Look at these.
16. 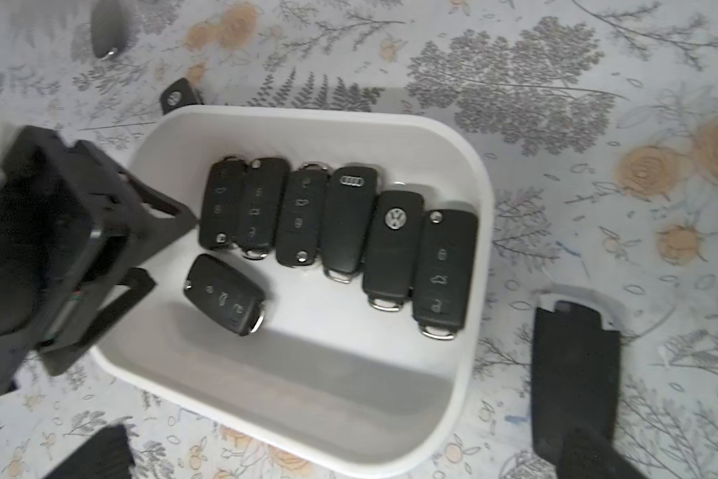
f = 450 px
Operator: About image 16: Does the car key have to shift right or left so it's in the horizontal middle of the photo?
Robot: Right.
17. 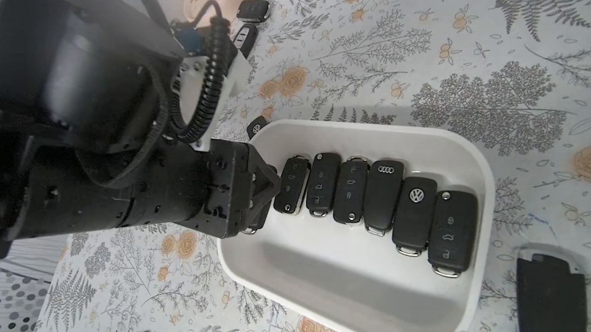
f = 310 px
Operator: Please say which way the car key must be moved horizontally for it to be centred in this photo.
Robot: Left.
